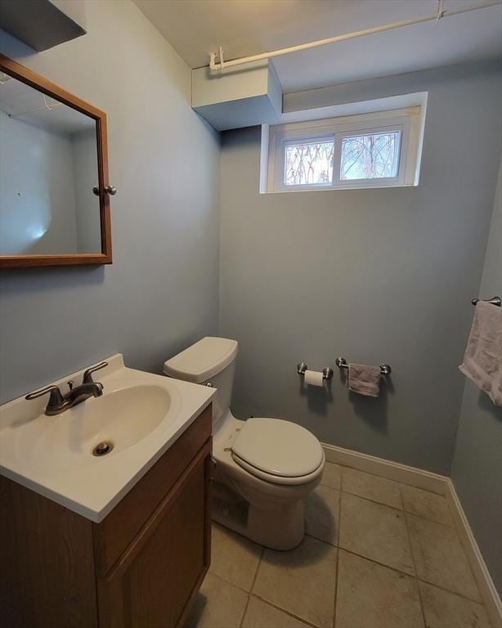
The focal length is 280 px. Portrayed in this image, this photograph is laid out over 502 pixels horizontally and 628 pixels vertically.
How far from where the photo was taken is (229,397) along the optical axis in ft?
5.08

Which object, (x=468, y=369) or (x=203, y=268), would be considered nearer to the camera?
(x=468, y=369)

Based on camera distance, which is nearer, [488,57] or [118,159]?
[118,159]

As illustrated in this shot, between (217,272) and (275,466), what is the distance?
46.8 inches

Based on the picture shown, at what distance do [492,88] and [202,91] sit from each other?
1357mm

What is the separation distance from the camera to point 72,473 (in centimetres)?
59

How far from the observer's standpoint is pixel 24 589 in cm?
71

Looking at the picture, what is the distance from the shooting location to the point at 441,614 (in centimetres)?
108

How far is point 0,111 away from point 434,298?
1847 millimetres

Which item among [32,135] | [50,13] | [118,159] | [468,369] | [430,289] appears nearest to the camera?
[50,13]

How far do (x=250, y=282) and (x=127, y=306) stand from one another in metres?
0.85

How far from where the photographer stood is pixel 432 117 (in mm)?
1384

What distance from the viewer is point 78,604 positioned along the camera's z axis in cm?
61

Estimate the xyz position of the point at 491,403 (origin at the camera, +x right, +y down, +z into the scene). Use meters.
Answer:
(1.05, 0.39, 1.22)

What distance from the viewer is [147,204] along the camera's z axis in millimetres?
1214

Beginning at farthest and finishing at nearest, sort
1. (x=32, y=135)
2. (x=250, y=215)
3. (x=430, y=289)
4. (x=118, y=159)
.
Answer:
(x=250, y=215), (x=430, y=289), (x=118, y=159), (x=32, y=135)

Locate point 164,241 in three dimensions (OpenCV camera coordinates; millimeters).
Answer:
(-411, -345, 1337)

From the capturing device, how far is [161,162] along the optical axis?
4.16 feet

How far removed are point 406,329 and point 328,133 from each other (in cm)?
126

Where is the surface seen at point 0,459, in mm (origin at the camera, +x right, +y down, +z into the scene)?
(-566, 329, 633)

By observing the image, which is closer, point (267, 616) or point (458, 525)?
point (267, 616)

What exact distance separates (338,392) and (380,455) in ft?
1.51

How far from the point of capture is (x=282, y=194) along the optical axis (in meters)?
1.67
